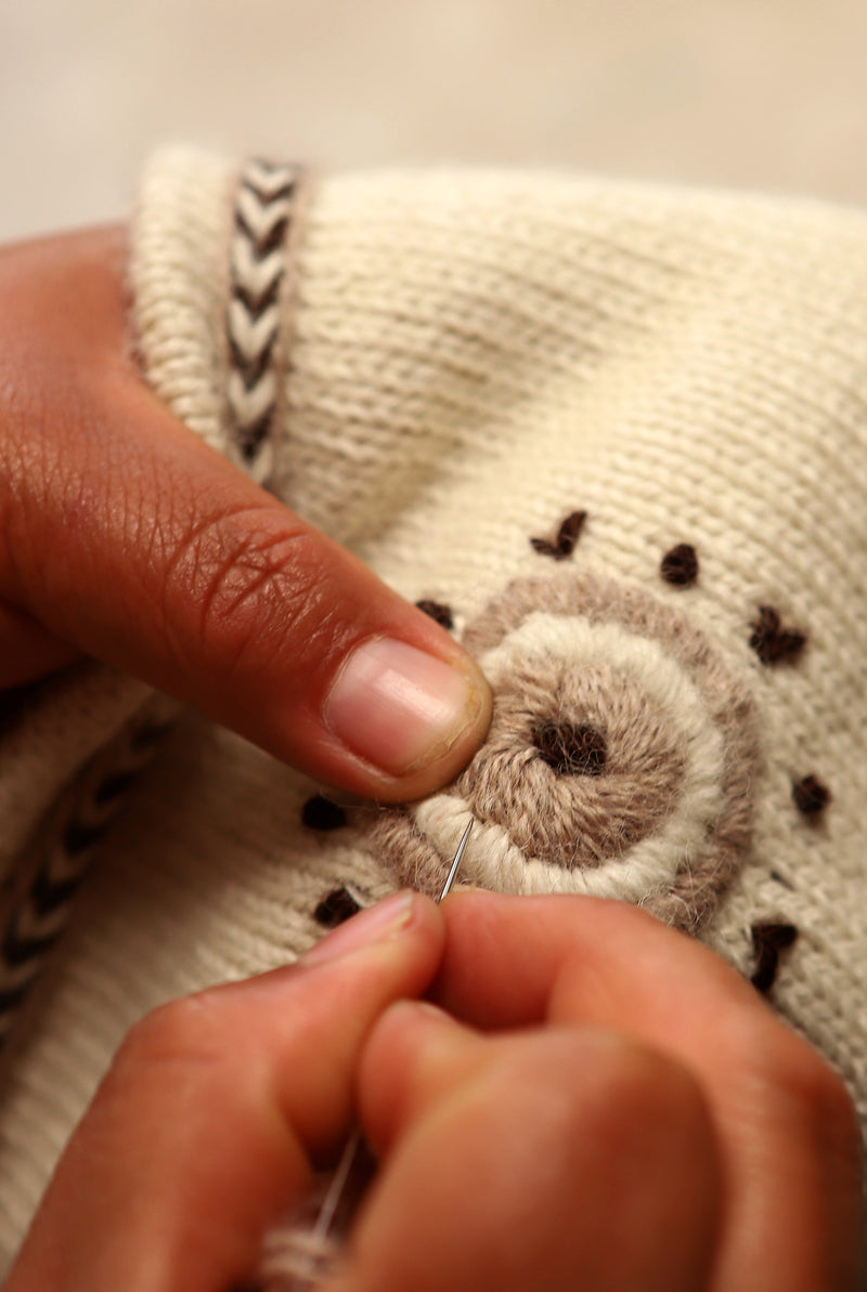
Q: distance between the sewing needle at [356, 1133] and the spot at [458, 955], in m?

0.020 m or so.

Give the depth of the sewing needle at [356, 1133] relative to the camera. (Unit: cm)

Around 14.2 cm.

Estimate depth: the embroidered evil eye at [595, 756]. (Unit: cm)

Roughly 17.0 cm.

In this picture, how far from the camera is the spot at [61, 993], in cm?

I'd say 21.9 cm.

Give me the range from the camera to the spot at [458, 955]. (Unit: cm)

It's roughly 15.0 cm from the lens.

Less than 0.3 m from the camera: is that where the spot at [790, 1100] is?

Yes

